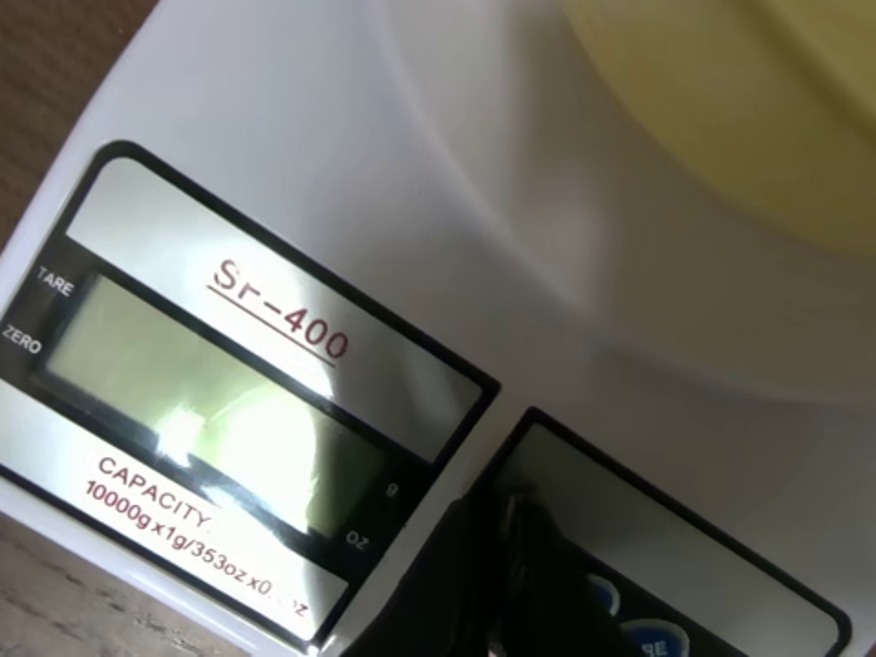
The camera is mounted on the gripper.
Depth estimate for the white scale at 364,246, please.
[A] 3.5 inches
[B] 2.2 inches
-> [A] 3.5 inches
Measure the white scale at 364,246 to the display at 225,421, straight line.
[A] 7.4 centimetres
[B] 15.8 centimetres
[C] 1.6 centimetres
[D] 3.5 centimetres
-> [D] 3.5 centimetres
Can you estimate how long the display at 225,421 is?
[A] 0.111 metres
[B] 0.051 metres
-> [B] 0.051 metres
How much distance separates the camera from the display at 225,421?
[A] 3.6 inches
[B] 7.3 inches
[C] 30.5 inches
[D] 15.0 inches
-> [A] 3.6 inches
